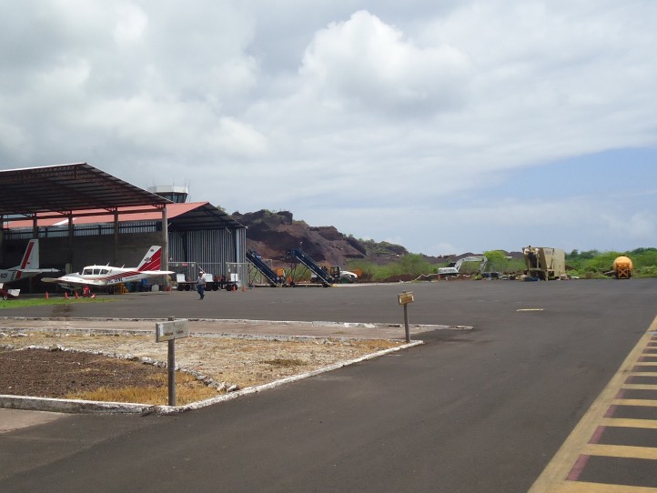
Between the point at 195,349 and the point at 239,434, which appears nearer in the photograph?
the point at 239,434

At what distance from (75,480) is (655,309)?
2382cm

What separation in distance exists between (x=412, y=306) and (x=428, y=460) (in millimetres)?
23883

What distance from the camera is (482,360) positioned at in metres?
13.1

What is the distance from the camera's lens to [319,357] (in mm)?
14398

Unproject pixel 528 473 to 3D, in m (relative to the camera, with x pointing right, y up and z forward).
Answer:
(1.74, -1.98, 6.01)

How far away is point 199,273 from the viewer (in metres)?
66.9

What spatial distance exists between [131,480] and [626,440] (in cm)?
493

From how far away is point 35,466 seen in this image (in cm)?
650

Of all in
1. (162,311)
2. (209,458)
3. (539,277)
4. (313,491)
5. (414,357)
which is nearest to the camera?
(313,491)

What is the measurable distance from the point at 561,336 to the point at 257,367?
818 centimetres

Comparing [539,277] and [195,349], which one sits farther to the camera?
[539,277]

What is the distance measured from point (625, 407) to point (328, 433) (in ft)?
12.8

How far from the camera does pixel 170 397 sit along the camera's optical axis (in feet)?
29.5

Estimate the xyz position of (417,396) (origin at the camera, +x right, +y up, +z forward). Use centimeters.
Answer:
(125, -212, 969)

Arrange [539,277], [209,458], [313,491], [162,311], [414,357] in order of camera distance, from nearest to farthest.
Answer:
1. [313,491]
2. [209,458]
3. [414,357]
4. [162,311]
5. [539,277]

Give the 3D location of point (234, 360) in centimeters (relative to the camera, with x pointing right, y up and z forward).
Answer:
(-194, -235, 1396)

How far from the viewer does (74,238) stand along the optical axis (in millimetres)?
64123

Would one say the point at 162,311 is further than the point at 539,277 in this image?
No

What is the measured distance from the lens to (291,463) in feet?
21.0

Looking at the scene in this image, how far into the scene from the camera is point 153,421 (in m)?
8.34

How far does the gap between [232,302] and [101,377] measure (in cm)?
2682

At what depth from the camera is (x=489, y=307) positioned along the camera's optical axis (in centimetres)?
2812
